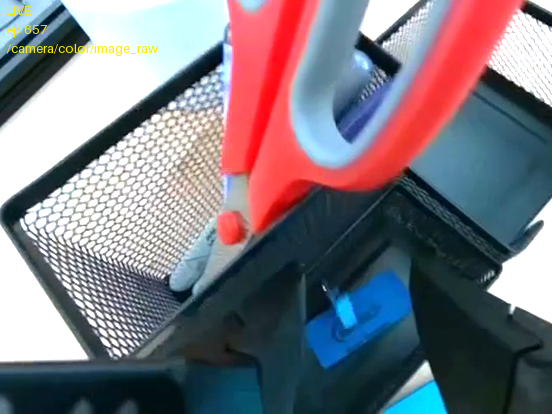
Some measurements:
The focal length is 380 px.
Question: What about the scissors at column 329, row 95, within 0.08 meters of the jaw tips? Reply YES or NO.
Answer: YES

